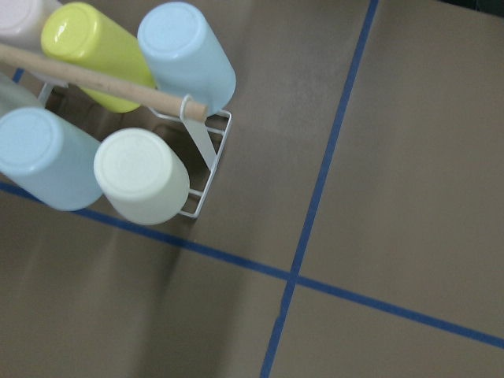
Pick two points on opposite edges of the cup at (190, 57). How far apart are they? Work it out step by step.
Physical size ≈ 6.1 cm
Edges: (153, 76), (219, 43)
Size in pixels = √((219 − 153)² + (76 − 43)²) = 74 px
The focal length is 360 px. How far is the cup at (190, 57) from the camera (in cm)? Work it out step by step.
Distance from the camera = focal length × physical size / size in pixels = 360 × 6.1 / 74 = 29.7 cm
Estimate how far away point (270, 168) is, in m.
0.429
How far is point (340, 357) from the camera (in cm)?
38.7
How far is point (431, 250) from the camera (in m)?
0.409
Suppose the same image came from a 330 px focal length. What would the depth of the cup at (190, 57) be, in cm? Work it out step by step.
Distance from the camera = focal length × physical size / size in pixels = 330 × 6.1 / 74 = 27.2 cm
